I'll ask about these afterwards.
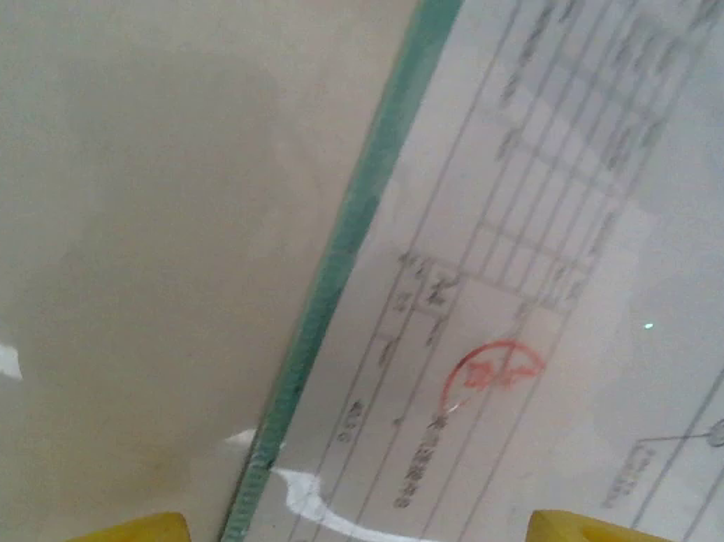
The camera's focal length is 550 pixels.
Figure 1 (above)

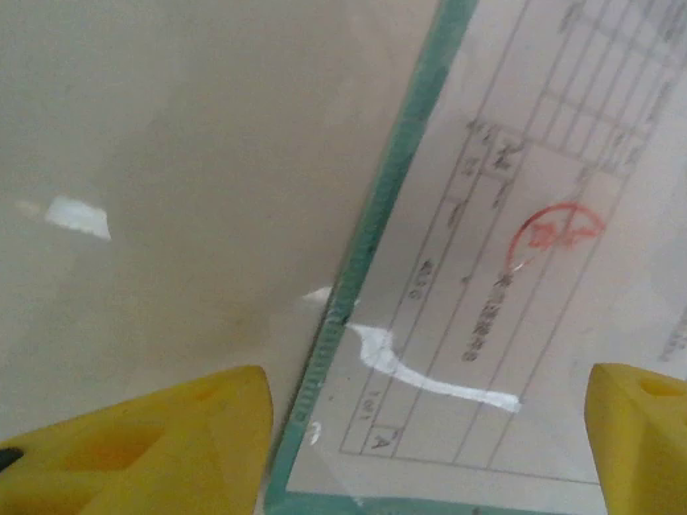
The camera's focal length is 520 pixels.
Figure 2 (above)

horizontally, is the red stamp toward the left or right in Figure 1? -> right
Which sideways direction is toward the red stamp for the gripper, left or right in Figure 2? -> right
